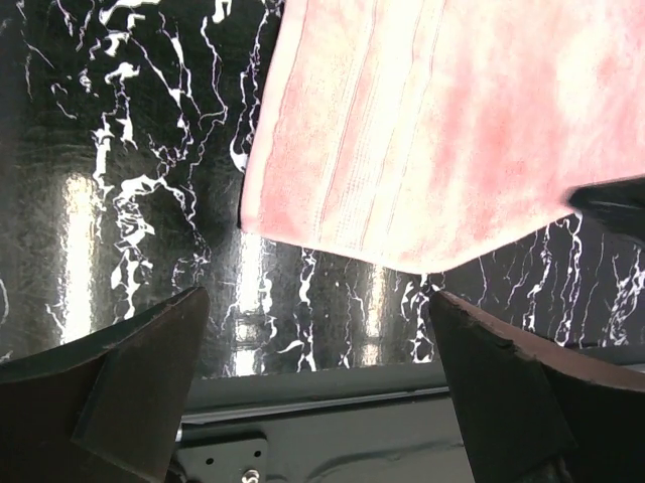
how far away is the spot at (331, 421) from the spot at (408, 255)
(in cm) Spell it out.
Seventeen centimetres
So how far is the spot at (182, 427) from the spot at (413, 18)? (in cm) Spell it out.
Forty centimetres
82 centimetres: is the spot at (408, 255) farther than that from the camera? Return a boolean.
False
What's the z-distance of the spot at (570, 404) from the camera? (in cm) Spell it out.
Seven centimetres
